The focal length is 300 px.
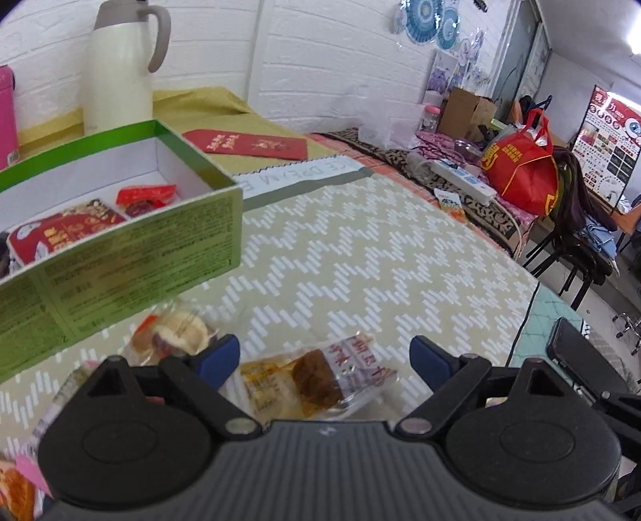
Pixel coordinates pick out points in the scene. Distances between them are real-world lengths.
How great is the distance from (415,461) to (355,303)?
0.574 feet

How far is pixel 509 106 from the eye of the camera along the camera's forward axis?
6.857 feet

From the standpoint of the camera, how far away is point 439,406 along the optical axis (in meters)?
0.066

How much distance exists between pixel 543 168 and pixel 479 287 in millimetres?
718

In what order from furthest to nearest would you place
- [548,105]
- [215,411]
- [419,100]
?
[548,105] → [419,100] → [215,411]

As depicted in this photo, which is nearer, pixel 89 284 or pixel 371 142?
pixel 89 284

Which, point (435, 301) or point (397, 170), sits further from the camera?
point (397, 170)

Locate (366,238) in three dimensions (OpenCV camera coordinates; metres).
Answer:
(0.036, -0.028, 0.291)

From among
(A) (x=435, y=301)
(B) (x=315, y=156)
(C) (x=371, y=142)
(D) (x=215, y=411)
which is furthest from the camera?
(C) (x=371, y=142)

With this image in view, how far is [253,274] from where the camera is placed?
22.3 cm

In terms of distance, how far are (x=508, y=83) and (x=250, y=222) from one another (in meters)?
2.614

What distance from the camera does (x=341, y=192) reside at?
0.350 metres

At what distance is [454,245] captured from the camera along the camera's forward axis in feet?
1.035

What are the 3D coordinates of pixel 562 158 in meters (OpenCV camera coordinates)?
(1.175, -0.549, 1.097)

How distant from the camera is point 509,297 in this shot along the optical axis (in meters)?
0.276

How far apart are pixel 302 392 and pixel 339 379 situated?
2.1 centimetres

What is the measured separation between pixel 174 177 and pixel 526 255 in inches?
80.10

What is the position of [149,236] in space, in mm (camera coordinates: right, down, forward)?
(-103, -17, 147)

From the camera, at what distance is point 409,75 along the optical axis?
96.6 cm

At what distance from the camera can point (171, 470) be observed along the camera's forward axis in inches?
1.63

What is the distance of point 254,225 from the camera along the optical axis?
0.270 m

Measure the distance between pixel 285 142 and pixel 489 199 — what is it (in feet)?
1.770

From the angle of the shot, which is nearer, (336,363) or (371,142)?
(336,363)
